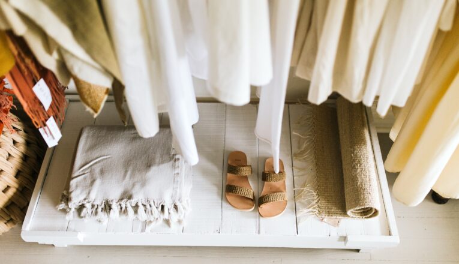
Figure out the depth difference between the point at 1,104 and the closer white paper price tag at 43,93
Just about 0.30 m.
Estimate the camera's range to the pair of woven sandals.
The pair of woven sandals sits about 2.03 m away.
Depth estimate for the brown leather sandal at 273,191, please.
About 2.07 m.
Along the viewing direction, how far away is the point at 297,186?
Roughly 2.10 m from the viewpoint.
